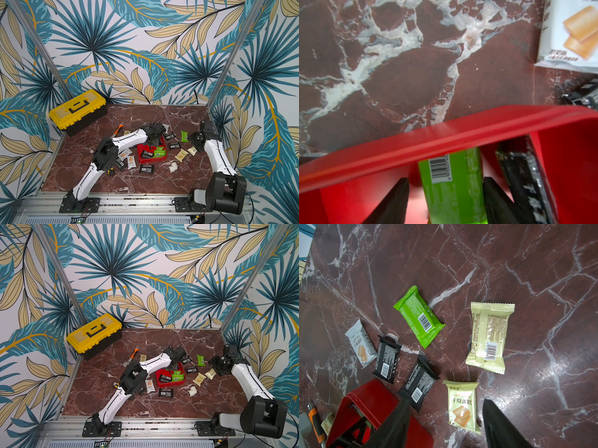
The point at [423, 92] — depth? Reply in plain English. Looking through the camera, the point at [423, 92] is about 4.0 in away.
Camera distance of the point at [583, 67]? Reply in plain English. The distance between the lens and the point at [583, 67] is 3.6 in.
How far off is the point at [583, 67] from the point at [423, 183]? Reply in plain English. Between the point at [423, 183] and the point at [583, 67], the distance is 5.3 in.
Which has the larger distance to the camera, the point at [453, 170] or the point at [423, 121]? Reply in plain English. Checking the point at [453, 170] against the point at [423, 121], the farther from the camera turns out to be the point at [423, 121].
